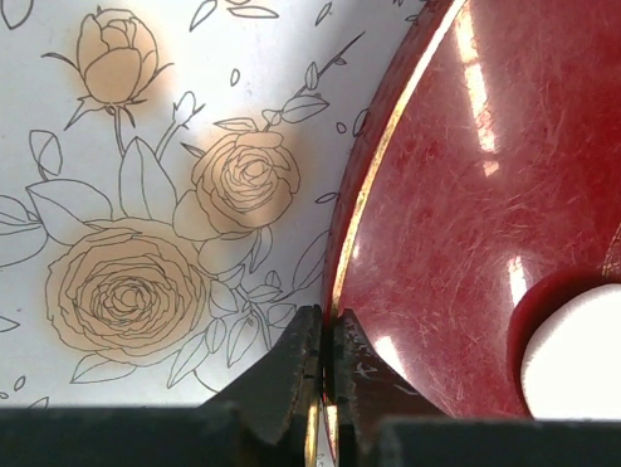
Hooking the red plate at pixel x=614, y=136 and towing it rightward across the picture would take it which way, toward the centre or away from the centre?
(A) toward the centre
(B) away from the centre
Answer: (B)
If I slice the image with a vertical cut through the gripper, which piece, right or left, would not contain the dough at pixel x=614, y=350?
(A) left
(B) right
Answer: (A)
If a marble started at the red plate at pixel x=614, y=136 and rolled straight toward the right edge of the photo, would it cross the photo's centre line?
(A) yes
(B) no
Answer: (B)
